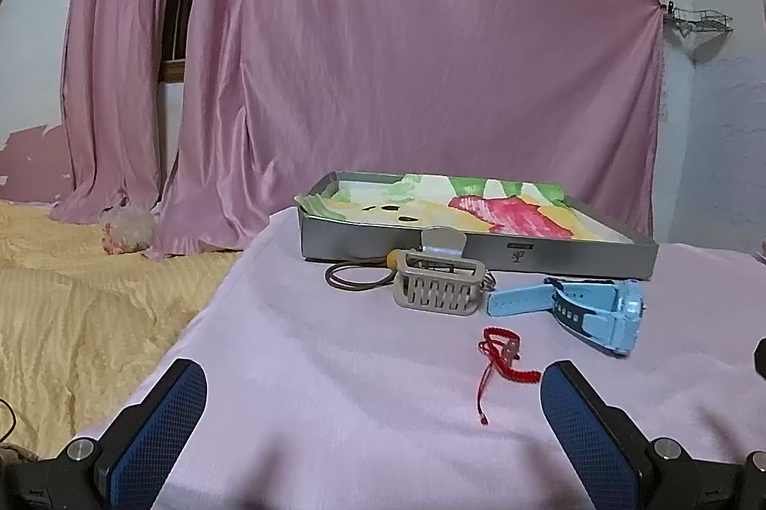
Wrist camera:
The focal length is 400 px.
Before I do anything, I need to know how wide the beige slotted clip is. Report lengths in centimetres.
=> 6.4 cm
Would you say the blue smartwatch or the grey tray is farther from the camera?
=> the grey tray
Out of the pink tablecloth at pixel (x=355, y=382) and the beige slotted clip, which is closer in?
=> the pink tablecloth
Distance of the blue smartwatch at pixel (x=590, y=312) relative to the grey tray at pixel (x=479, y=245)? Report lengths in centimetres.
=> 11.5 cm
